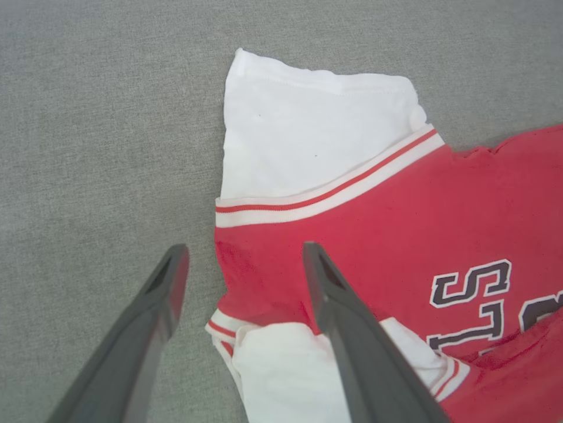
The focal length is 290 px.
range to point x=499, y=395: 21.3 centimetres
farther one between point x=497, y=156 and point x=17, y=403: point x=497, y=156
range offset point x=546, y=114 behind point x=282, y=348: 8.3 centimetres
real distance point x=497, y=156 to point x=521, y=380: 16.8 centimetres
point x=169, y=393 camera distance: 17.3 centimetres
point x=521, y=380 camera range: 21.9 centimetres
